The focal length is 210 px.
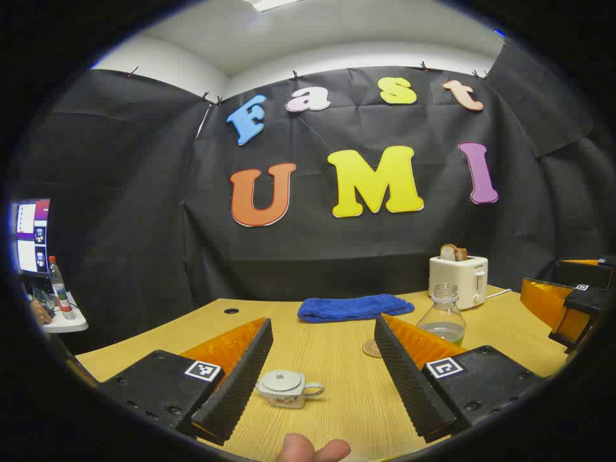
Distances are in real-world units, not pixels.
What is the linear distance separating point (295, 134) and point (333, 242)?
1.831ft

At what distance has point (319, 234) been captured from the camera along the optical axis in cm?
71.8

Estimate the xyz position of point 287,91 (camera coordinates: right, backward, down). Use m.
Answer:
(-0.129, -0.860, -0.855)

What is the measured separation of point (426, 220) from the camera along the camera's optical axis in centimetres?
63.5

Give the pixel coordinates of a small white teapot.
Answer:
(289,387)

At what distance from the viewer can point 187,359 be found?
0.219 feet

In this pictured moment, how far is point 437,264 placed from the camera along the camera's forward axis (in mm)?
511

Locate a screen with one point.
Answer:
(33, 238)

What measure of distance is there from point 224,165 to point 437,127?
981mm

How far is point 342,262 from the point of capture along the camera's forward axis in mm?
685

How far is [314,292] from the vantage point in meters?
0.708

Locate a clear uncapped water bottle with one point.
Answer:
(441, 317)

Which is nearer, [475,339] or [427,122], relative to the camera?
[475,339]

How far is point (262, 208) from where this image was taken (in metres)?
0.796

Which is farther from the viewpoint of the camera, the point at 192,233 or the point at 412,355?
the point at 192,233

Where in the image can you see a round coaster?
[371,347]

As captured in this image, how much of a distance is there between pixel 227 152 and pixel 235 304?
0.782 meters

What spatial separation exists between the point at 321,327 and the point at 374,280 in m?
0.288

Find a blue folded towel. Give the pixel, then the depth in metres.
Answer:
(355, 307), 0.543 metres

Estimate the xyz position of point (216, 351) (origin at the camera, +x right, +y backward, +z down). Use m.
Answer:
(-0.052, -0.086, 0.074)

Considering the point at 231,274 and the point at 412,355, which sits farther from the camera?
the point at 231,274

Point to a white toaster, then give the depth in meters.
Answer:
(458, 278), 0.402 meters

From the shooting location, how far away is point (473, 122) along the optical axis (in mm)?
602
